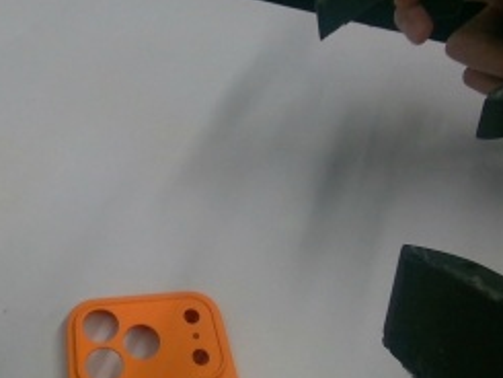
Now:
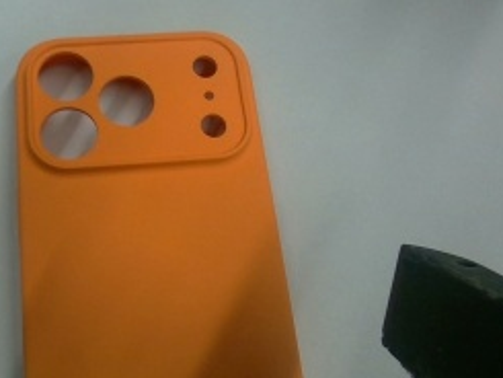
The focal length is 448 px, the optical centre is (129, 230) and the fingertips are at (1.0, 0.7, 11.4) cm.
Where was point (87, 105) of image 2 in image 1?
[115, 345]
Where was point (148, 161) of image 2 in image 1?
out of view
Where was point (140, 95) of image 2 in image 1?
[150, 337]
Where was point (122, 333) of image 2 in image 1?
out of view
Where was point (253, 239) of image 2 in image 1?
out of view
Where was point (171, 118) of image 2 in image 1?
[171, 352]
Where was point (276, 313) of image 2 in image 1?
out of view
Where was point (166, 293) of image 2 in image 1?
out of view
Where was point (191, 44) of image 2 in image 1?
[182, 301]
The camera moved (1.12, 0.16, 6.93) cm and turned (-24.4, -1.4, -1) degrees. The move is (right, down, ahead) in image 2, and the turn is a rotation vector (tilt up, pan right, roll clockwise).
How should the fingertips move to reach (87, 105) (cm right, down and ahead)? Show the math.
In image 1: (115, 345)
Lens distortion: small
Without the rotation = (115, 345) rotated by (24.4, 1.4, 1) degrees = (126, 151)
Parallax in y = 151 - 105 = 46 px
Pixels from centre = 151 - 230 = -79 px
Depth = (focal length * move down - pixels from centre * move ahead) / parallax = (448 * 0.16 - (-79) * 6.93) / 46 = (71.68 - (-547.47)) / 46 = 619.15 / 46 = 13.5 cm
Right of the camera = (x - centre x) * depth / focal length = (87 - 129) * 13.5 / 448 = -1.3 cm
Down from the camera = (y - centre y) * depth / focal length = (105 - 230) * 13.5 / 448 = -3.8 cm
From the fingertips = (right, down, depth) - fingertips = (-1.3, -3.8, 13.5) - (1.0, 0.7, 11.4) = (-2.3, -4.5, 2.1) cm
If I closed now, would that point be between the fingertips? no
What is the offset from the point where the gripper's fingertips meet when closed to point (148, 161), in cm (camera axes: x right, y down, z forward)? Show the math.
In image 1: out of view, so can't triangulate
Depth by eye ≈ 12.9 cm
Right of the camera = (x - centre x) * depth / focal length = (148 - 129) * 12.9 / 448 = 0.5 cm
Down from the camera = (y - centre y) * depth / focal length = (161 - 230) * 12.9 / 448 = -2.0 cm
From the fingertips = (right, down, depth) - fingertips = (0.5, -2.0, 12.9) - (1.0, 0.7, 11.4) = (-0.5, -2.7, 1.5) cm
If I closed now, would that point be between the fingertips? no
